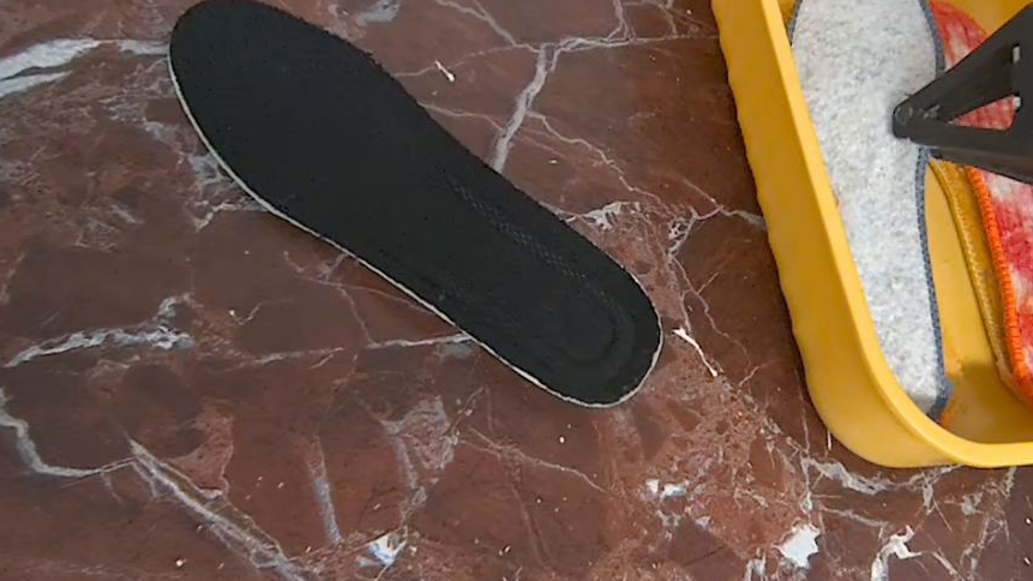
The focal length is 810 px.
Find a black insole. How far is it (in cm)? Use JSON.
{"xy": [313, 126], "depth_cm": 33.5}
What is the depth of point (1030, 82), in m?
0.345
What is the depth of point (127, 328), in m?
0.289
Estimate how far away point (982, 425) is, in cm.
40.2
